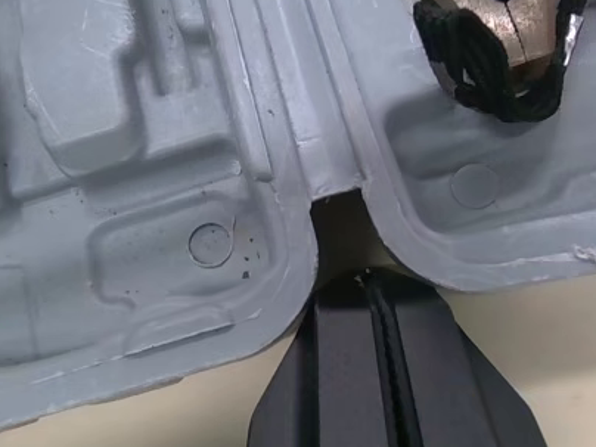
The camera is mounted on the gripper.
Camera distance of pixel (x=309, y=8), in cm? Format: JSON -> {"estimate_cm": 9.7}
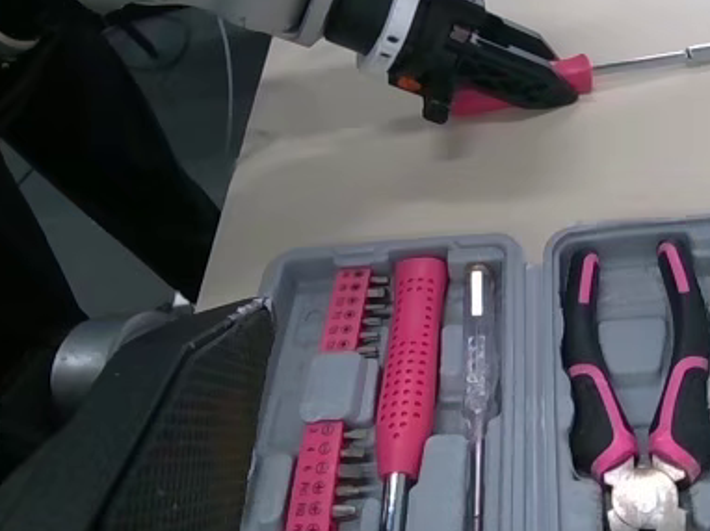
Camera distance of pixel (x=348, y=387), in cm? Format: JSON -> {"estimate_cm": 28.9}
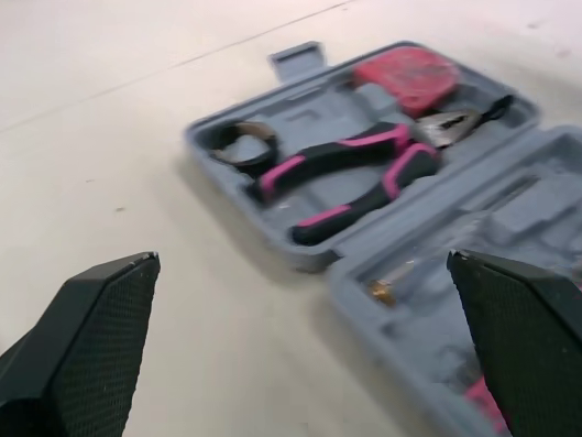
Camera distance of pixel (x=222, y=164), in cm? Format: JSON -> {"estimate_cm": 24.8}
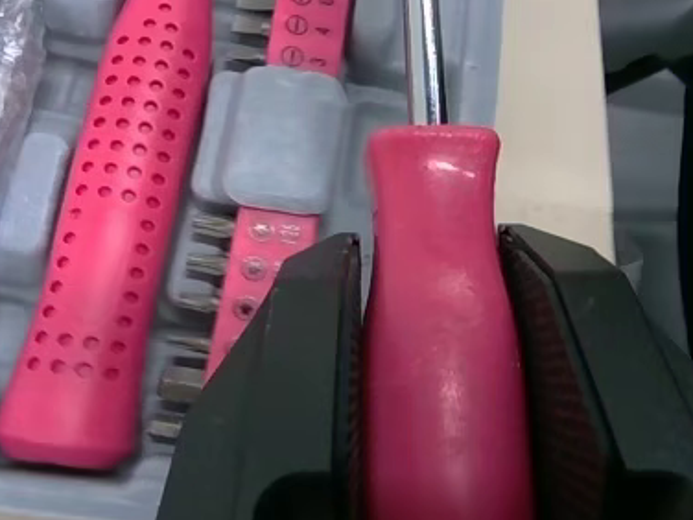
Camera distance of pixel (x=98, y=297), in cm? Format: JSON -> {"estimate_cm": 13.4}
